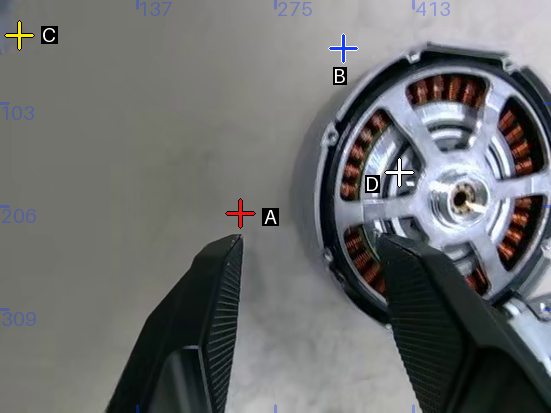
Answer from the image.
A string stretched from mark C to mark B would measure 9.9 centimeters.
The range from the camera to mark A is 11.6 centimeters.
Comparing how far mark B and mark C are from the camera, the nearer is mark C.
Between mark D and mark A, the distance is 5.5 centimeters.
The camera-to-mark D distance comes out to 11.3 centimeters.
